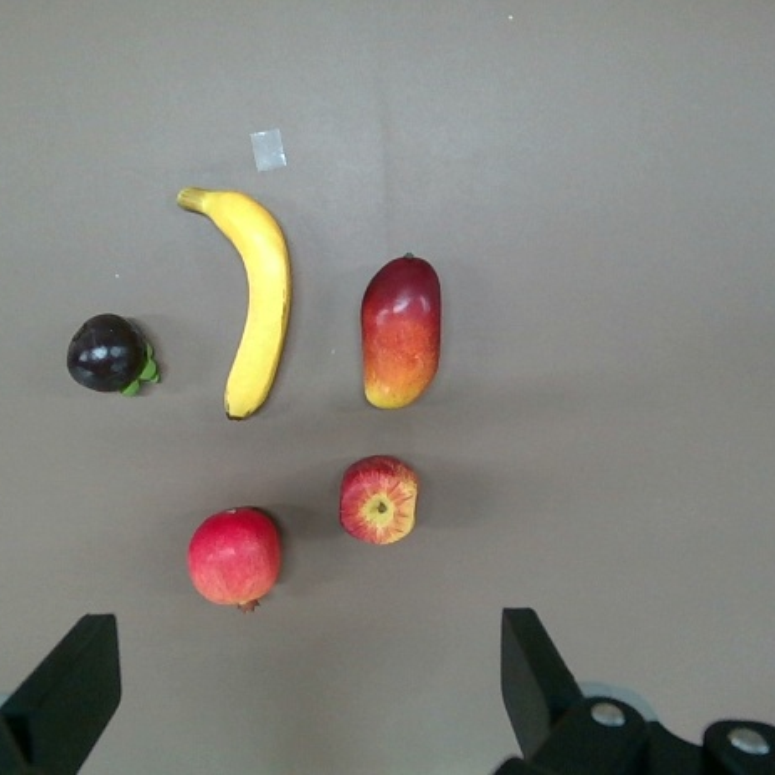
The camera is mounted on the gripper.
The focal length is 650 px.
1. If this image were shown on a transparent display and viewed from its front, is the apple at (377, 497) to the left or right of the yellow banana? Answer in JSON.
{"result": "right"}
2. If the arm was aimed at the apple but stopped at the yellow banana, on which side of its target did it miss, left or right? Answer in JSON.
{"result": "left"}
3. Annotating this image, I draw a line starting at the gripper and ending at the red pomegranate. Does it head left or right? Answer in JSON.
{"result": "left"}
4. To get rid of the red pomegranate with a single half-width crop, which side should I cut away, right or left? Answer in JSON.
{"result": "left"}
